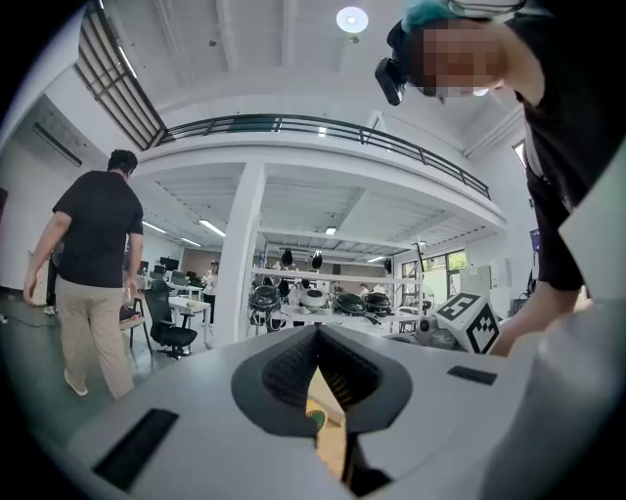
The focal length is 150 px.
> Determine the distance from the surface at (289, 141) to the surface at (397, 210). Answer in metres. Answer in JSON.
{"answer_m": 2.38}
> Which one's further back, the surface at (244, 147) or the surface at (304, 196)? Answer in JSON.
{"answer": "surface at (304, 196)"}
> If you stretched a string from the surface at (283, 114) straight to the surface at (244, 147), how long would it be (metres)? Answer in JSON.
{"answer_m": 1.17}
> I need the actual distance from the surface at (249, 255) to the surface at (361, 301), not the on-screen one. Answer in metres. Answer in JSON.
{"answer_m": 1.32}
> Need depth of the surface at (361, 301) from the camera. Answer in metres. Answer in JSON.
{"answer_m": 1.62}
> Along the viewing direction, how far away is the surface at (289, 141) (metres)? Answer in JSON.
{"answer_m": 1.51}
